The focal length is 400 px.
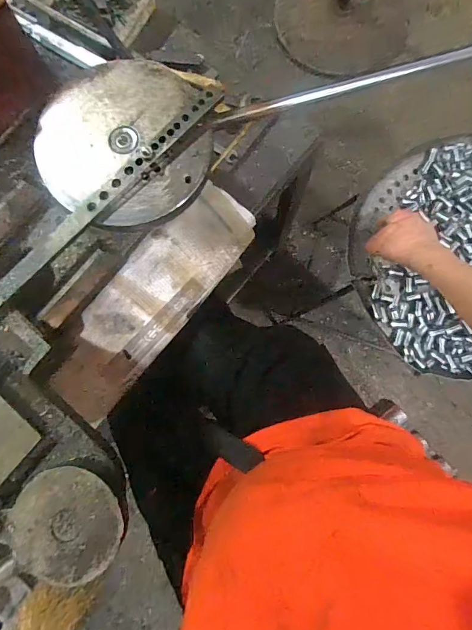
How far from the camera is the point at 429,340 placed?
0.620 m

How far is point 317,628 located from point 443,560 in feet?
0.234

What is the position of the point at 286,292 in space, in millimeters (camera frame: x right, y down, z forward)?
(166, -78, 1297)

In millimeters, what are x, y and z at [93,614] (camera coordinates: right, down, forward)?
(-420, 878, 1230)

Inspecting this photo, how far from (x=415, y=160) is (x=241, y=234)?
1.177ft

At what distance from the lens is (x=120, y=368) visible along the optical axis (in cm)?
55.9

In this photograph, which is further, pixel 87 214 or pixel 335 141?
pixel 335 141

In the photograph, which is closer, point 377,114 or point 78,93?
point 78,93

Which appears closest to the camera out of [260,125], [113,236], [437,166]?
[113,236]

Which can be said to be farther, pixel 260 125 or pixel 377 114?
pixel 377 114

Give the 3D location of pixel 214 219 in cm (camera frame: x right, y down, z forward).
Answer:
(-2.9, -13.0, 52.7)

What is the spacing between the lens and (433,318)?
62.8cm

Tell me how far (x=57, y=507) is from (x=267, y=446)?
9.41 inches

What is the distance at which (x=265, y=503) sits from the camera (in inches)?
13.14

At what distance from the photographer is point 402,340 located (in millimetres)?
629

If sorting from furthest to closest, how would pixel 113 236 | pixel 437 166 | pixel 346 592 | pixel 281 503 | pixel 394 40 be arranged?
pixel 394 40, pixel 437 166, pixel 113 236, pixel 281 503, pixel 346 592

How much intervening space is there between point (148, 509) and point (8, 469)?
262 mm

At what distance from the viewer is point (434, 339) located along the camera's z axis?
2.030 feet

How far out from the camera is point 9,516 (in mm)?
370

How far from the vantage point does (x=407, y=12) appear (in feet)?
4.475

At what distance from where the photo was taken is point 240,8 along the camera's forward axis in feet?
4.291

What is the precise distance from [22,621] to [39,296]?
122.2 cm

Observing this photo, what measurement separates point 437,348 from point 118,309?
18.90 inches
